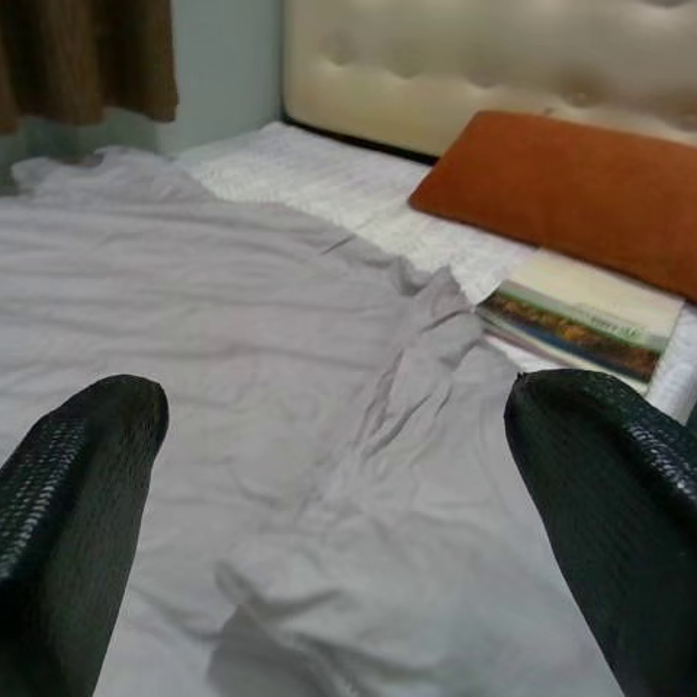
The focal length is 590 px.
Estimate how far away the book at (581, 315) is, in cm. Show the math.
Physical size: about 20.2 cm
Endpoints: (501, 284), (665, 347)
Size in the image = sqrt((665 - 501)^2 + (347 - 284)^2) = 176 px
Depth = focal length * physical size / size in the image = 590 * 20.2 / 176 = 67.7 cm
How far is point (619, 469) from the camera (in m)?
0.071
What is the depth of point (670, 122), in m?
0.870
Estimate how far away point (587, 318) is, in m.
0.708
